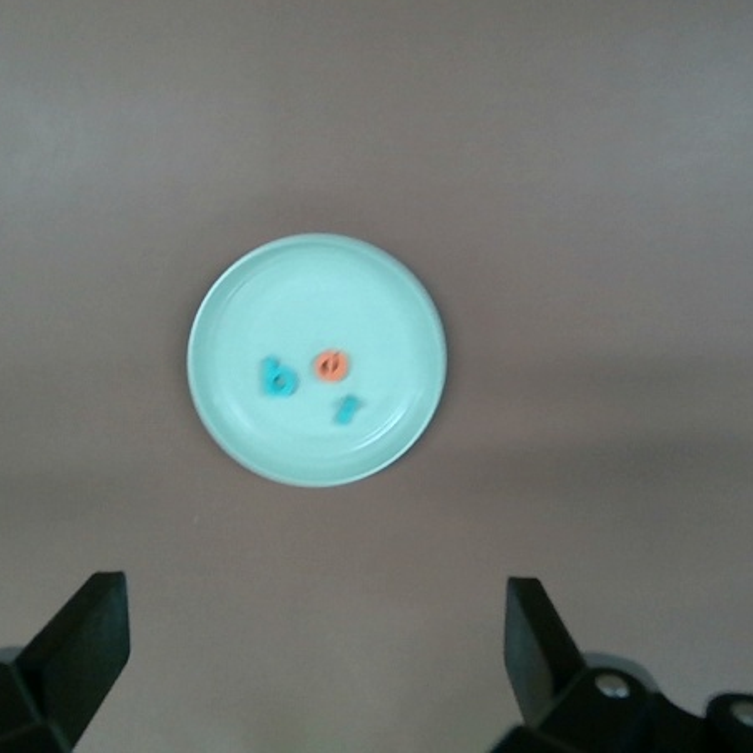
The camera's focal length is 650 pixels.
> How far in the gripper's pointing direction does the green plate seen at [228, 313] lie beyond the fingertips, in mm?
348 mm.
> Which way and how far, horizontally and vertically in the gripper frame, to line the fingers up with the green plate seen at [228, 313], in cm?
9 cm to the left / 5 cm up.
